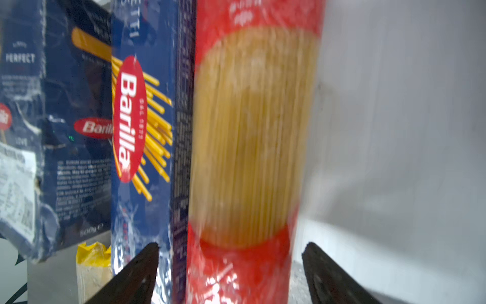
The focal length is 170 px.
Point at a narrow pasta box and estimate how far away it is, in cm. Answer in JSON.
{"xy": [154, 25], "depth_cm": 11.5}
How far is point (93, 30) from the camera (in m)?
0.135
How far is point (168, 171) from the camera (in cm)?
11.6
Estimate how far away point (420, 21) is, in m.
0.090
